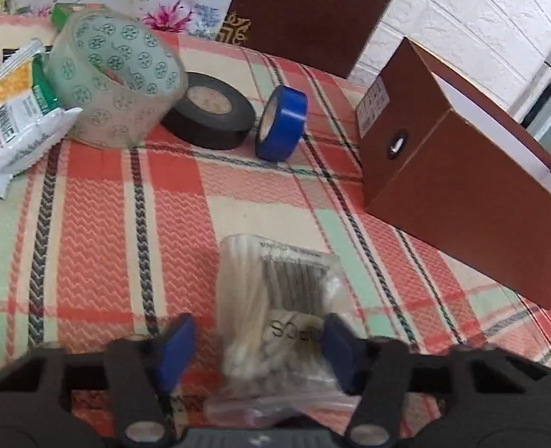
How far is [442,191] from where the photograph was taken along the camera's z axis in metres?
0.253

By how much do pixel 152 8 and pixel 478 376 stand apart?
42.0 centimetres

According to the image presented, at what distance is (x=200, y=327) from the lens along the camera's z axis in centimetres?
15.4

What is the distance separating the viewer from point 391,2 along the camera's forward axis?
449mm

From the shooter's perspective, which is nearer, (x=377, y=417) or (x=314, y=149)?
(x=377, y=417)

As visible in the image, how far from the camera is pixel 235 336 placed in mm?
132

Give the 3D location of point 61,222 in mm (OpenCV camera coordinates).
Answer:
(-98, -1, 155)

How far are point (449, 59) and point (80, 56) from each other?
59.4 centimetres

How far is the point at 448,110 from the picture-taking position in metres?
0.214

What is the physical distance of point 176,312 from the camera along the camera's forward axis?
154 millimetres

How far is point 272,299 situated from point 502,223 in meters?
0.219

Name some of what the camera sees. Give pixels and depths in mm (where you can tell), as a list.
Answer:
- black tape roll [210,109]: 255 mm
- open brown box [462,176]: 241 mm
- blue tape roll [282,122]: 240 mm
- white snack packet [14,120]: 143 mm
- patterned clear tape roll [115,79]

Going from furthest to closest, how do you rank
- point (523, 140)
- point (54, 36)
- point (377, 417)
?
1. point (523, 140)
2. point (54, 36)
3. point (377, 417)

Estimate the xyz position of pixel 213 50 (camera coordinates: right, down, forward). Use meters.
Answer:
(-0.062, -0.177, 0.357)

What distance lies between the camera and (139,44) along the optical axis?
0.223 metres

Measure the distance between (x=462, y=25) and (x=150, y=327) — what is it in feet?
2.061

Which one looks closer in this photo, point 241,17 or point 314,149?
point 314,149

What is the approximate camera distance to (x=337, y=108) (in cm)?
38.4
